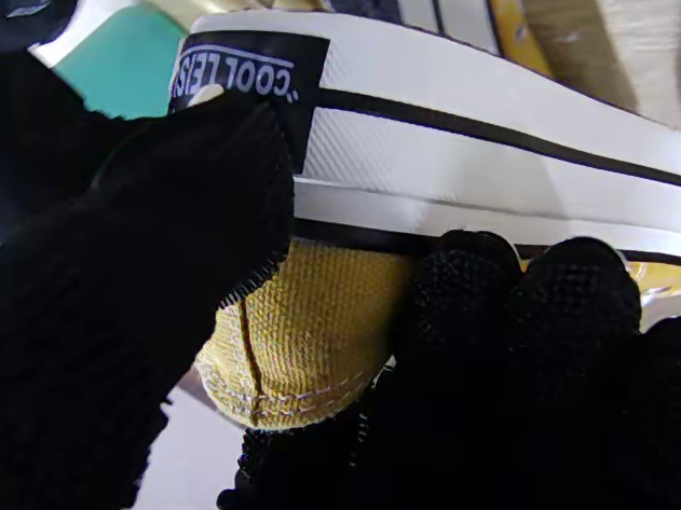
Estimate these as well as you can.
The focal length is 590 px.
[request] What depth does the camera see point (344, 246) at?
A: 0.117 metres
B: 0.173 metres
[reply] A
[request] Which is nearer in depth, point (564, 407) or point (33, 281)?
A: point (564, 407)
B: point (33, 281)
[reply] B
[request] Quick one: depth of point (663, 13)?
A: 1.211 metres
B: 0.407 metres
C: 0.702 metres
D: 0.236 metres
[reply] D
